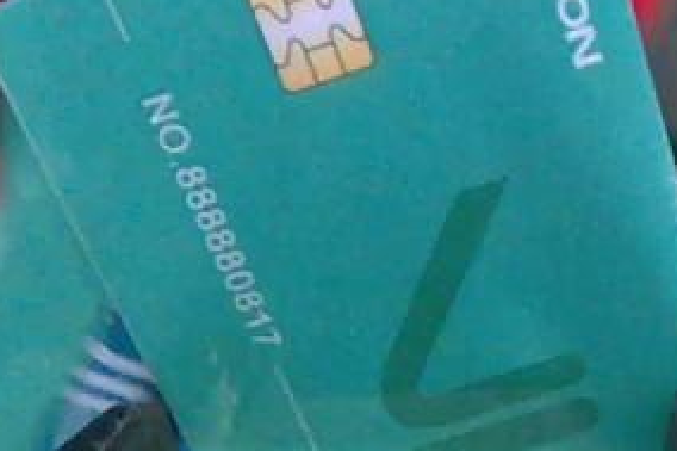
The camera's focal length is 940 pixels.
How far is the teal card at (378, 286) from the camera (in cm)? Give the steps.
Real span ≈ 5.1 cm
Edge pixels: (153, 366), (675, 182)
Span in the image = √((675 − 153)² + (366 − 182)²) = 553 px
Distance = focal length × real span ÷ span in the image = 940 × 5.1 ÷ 553 = 8.7 cm
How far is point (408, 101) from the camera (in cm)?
8.0
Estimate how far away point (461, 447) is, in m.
0.091
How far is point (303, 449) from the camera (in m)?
0.091
